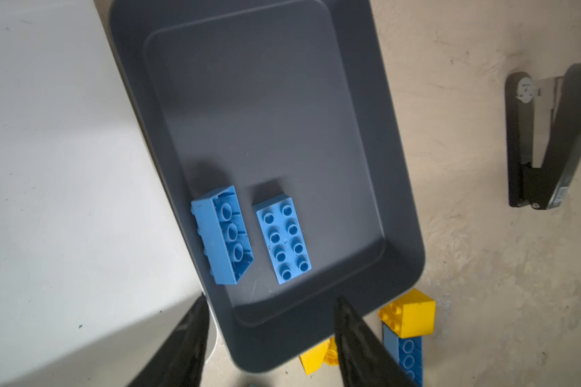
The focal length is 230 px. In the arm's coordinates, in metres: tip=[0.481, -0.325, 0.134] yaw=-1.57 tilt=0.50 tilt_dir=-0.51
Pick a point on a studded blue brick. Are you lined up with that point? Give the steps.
Studded blue brick: pixel (216, 207)
Where the gripper would land: (239, 239)
Offset right in the image: about -0.017 m
Offset up in the image: about 0.025 m
Image right, in the arm's axes = (cos(yaw), sin(yaw)) = (cos(-1.57), sin(-1.57)) = (0.001, -1.000)
Image up, in the arm's axes = (-sin(yaw), cos(yaw)) = (1.000, 0.001)
Move = offset right * image right + offset up * image up = -0.017 * (0.001, -1.000) + 0.025 * (1.000, 0.001) = (0.025, 0.017) m
New position = tip + move = (0.481, -0.325) + (0.025, 0.017) = (0.506, -0.308) m
Distance to move = sqrt(0.025^2 + 0.017^2) = 0.030 m
Lined up (within 0.02 m)? 0.030 >= 0.02, so no
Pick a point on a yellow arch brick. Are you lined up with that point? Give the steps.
Yellow arch brick: pixel (408, 314)
Where the gripper would land: (239, 239)
Offset right in the image: about 0.161 m
Offset up in the image: about -0.081 m
Image right, in the arm's axes = (cos(yaw), sin(yaw)) = (cos(-1.57), sin(-1.57)) = (0.001, -1.000)
Image up, in the arm's axes = (-sin(yaw), cos(yaw)) = (1.000, 0.001)
Move = offset right * image right + offset up * image up = 0.161 * (0.001, -1.000) + (-0.081) * (1.000, 0.001) = (-0.081, -0.161) m
New position = tip + move = (0.481, -0.325) + (-0.081, -0.161) = (0.400, -0.486) m
Distance to move = sqrt((-0.081)^2 + (-0.161)^2) = 0.180 m
Lined up (within 0.02 m)? 0.180 >= 0.02, so no
